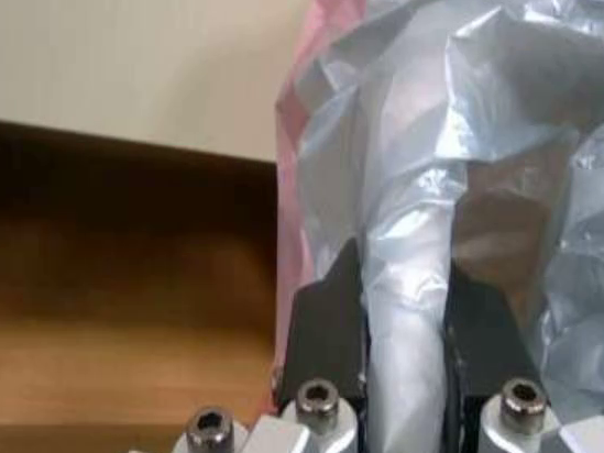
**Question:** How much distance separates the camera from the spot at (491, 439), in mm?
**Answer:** About 84 mm.

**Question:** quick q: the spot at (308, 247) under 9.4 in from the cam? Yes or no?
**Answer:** Yes.

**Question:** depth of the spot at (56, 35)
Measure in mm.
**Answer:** About 287 mm.

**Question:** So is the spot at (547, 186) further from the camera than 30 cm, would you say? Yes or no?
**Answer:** No.

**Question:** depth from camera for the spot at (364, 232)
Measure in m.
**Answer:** About 0.126 m.

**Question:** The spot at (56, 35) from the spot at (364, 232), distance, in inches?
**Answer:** About 8.9 in.

